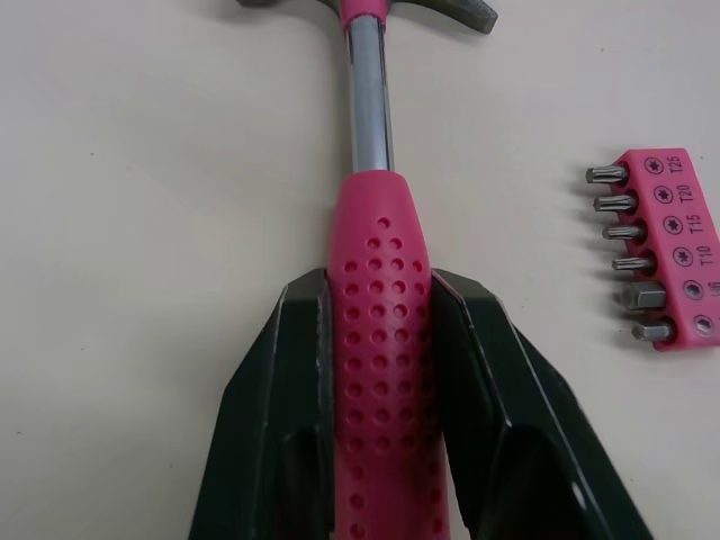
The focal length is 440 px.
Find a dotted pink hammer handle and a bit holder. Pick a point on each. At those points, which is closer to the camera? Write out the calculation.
Dotted pink hammer handle: pixel (388, 441), depth ≈ 7.7 cm
Bit holder: pixel (666, 227), depth ≈ 10.5 cm
Compare the depths: 7.7 < 10.5
Closer to the camera: dotted pink hammer handle
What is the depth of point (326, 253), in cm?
10.2
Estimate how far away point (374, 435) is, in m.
0.08
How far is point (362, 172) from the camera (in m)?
0.10
